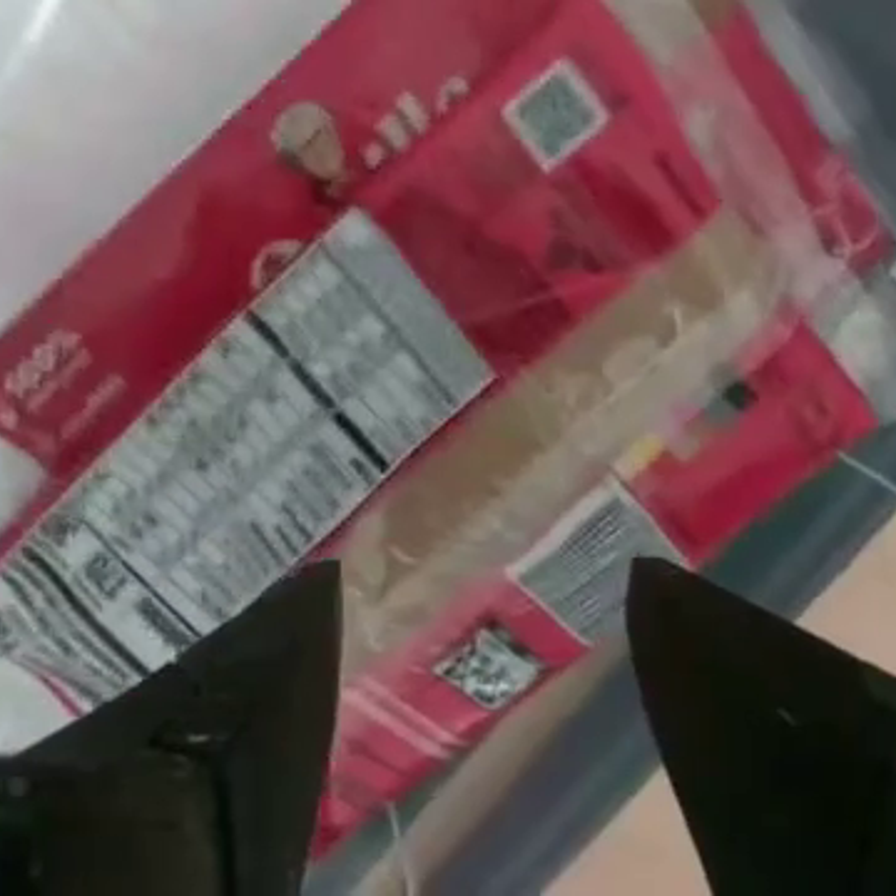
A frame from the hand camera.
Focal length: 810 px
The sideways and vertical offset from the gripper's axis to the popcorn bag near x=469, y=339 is 0.0 cm to the left and 2.7 cm up.
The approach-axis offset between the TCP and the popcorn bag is 3.2 cm.
